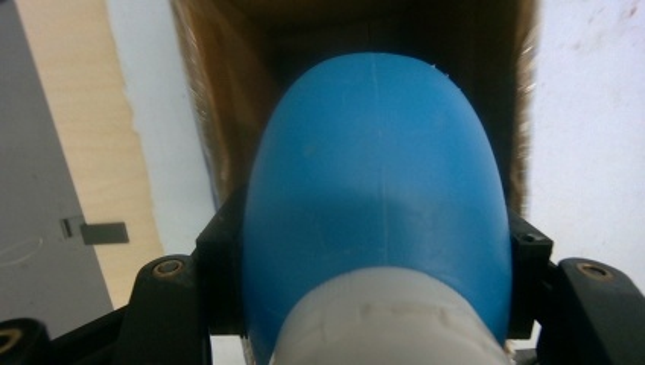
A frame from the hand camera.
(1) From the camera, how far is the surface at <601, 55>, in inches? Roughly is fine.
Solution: 9
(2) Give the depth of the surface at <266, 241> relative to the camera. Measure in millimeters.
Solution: 71
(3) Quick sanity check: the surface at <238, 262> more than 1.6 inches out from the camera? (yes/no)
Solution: yes
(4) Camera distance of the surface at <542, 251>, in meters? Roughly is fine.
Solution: 0.07
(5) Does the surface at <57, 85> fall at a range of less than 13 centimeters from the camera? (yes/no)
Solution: no
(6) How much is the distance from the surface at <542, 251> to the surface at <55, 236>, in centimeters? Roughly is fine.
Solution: 131
